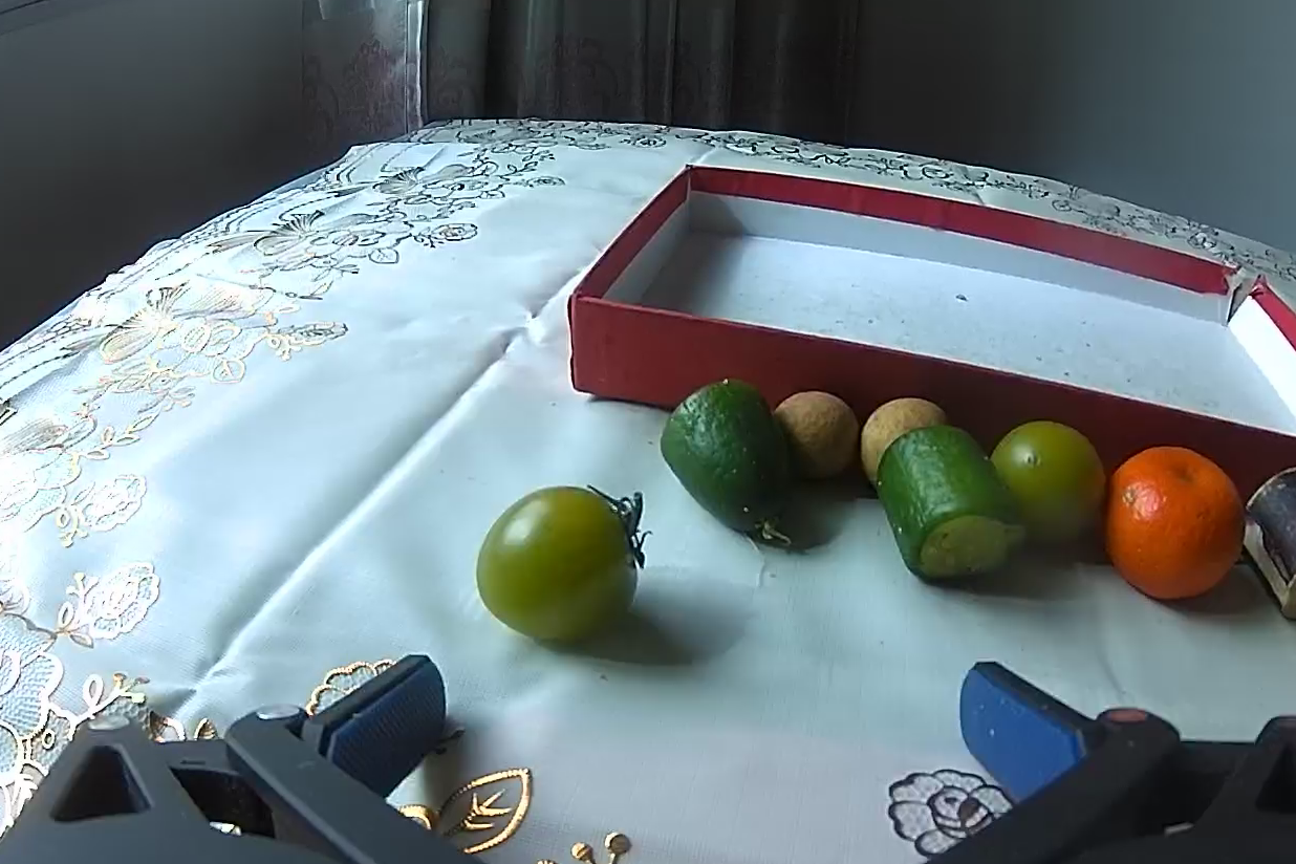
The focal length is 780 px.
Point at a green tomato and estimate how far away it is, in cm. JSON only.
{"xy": [558, 562], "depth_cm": 15.3}
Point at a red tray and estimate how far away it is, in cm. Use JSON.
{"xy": [829, 361], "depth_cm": 22.0}
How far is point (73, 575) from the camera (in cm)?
16.4
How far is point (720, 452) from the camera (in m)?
0.196
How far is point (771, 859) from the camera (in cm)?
12.7
